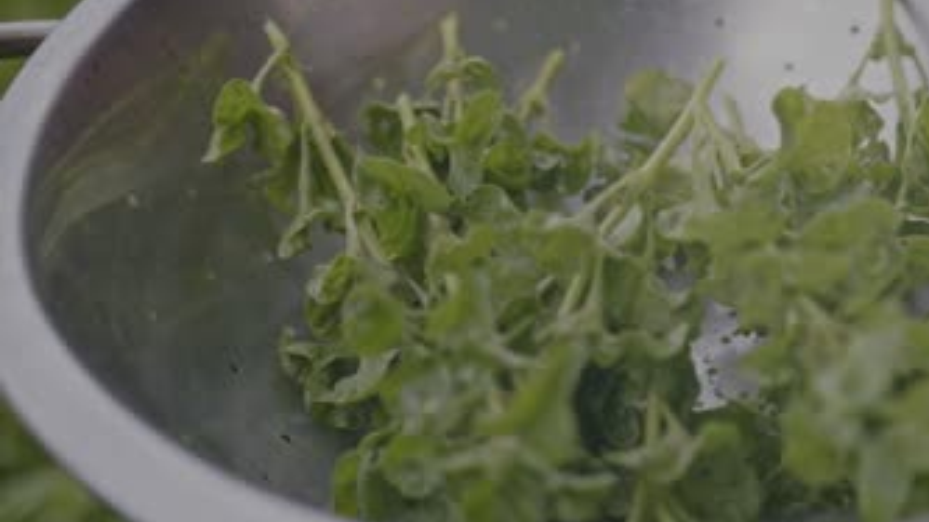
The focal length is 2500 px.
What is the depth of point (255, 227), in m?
0.527
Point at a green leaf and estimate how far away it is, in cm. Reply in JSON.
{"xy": [545, 408], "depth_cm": 43.0}
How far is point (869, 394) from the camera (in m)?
0.413
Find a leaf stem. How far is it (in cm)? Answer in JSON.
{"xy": [325, 146], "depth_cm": 52.2}
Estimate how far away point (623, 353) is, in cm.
45.9
